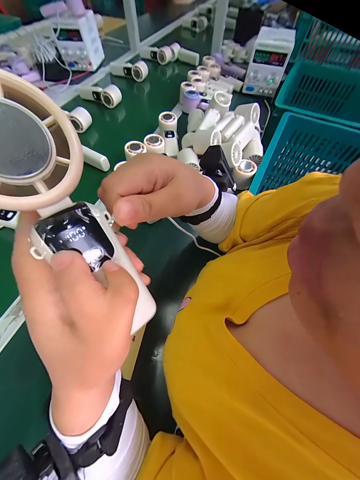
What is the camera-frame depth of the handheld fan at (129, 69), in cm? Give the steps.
Edge pixels: (111, 73), (148, 69)
Actual size parallel to the image plane: about 17.4 cm
Apparent size = sqrt((148 - 111)^2 + (73 - 69)^2) = 37 px
Focal length: about 180 px
Depth = focal length * actual size / apparent size = 180 * 17.4 / 37 = 84.6 cm
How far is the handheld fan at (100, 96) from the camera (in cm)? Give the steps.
Edge pixels: (80, 96), (121, 93)
Actual size parallel to the image plane: about 16.1 cm
Apparent size = sqrt((121 - 80)^2 + (96 - 93)^2) = 41 px
Depth = focal length * actual size / apparent size = 180 * 16.1 / 41 = 70.7 cm
